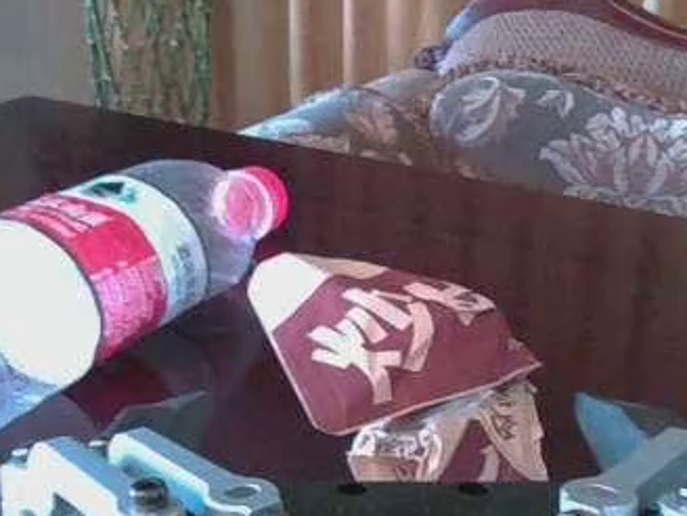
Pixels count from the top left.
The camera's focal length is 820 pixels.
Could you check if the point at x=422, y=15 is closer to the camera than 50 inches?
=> No.
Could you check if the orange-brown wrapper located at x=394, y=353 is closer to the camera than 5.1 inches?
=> No.
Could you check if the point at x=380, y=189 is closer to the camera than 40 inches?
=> Yes.
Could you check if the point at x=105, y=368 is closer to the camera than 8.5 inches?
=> No.
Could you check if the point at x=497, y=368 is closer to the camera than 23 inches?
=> Yes.
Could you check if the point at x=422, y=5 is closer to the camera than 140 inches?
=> Yes.
